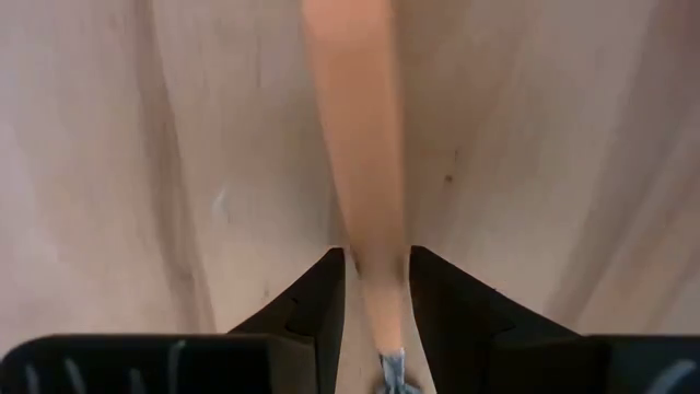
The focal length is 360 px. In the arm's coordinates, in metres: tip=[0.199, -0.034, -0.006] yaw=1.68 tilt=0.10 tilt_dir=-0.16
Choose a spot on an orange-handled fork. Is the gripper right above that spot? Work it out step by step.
Orange-handled fork: pixel (361, 174)
Going straight down, the gripper lands at: (380, 252)
Error right in the picture ~ -0.006 m
Error up in the picture ~ 0.027 m
Picture right, in the arm's axes = (cos(yaw), sin(yaw)) = (cos(1.68), sin(1.68)) = (-0.109, 0.994)
Picture up, in the arm's axes = (-sin(yaw), cos(yaw)) = (-0.994, -0.109)
Move = error right * picture right + error up * picture up = -0.006 * (-0.109, 0.994) + 0.027 * (-0.994, -0.109) = (-0.026, -0.009) m
Goal = tip + move = (0.199, -0.034) + (-0.026, -0.009) = (0.173, -0.043) m
Distance to move = sqrt((-0.026)**2 + (-0.009)**2) = 0.028 m
Lined up (within 0.02 m)? 0.028 >= 0.02, so no
